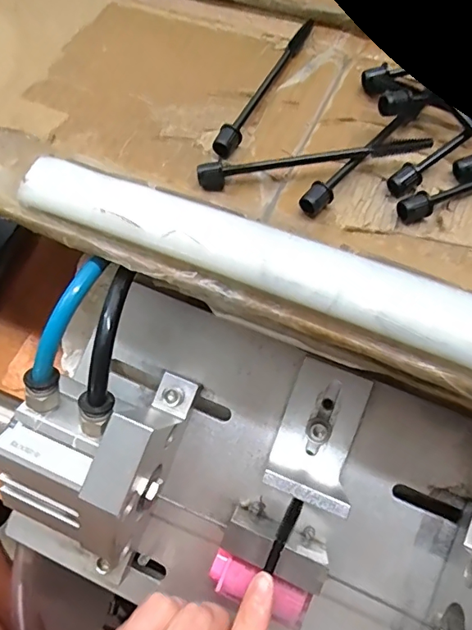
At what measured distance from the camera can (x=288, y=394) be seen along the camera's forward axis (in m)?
0.26

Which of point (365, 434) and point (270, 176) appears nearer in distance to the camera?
point (270, 176)

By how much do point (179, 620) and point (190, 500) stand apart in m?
0.07

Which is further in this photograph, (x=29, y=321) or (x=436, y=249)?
(x=29, y=321)

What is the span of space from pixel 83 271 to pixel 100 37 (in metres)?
0.15

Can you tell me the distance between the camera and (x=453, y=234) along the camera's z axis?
0.20m

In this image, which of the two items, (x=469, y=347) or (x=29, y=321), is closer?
(x=469, y=347)

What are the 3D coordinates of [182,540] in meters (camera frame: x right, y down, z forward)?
(-0.029, 0.122, 0.258)

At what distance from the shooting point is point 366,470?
249 millimetres

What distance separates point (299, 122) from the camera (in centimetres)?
23.2

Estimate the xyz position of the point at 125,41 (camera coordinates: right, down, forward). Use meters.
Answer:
(-0.061, -0.150, 0.263)

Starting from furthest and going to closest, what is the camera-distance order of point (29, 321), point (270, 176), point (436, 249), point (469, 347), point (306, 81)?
point (29, 321) → point (306, 81) → point (270, 176) → point (436, 249) → point (469, 347)

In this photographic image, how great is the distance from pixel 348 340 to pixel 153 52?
0.19 meters

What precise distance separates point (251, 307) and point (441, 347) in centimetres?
7.1

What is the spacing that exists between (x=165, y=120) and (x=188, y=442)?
16.8 cm

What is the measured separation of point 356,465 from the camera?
250 millimetres

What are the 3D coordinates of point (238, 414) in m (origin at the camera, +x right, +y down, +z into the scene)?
(0.001, 0.054, 0.261)

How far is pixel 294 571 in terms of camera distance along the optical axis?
0.22 meters

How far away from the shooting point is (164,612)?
0.642ft

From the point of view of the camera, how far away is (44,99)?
24.8 cm

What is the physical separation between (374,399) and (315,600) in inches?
4.22

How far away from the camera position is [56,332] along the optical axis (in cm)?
20.6

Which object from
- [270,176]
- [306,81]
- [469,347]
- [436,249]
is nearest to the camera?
[469,347]
